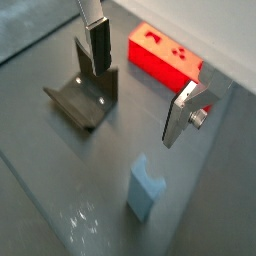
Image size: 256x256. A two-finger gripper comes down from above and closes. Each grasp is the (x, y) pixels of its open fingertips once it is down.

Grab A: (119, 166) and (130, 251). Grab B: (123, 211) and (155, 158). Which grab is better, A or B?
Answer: B

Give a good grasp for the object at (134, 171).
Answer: [[126, 166], [164, 213]]

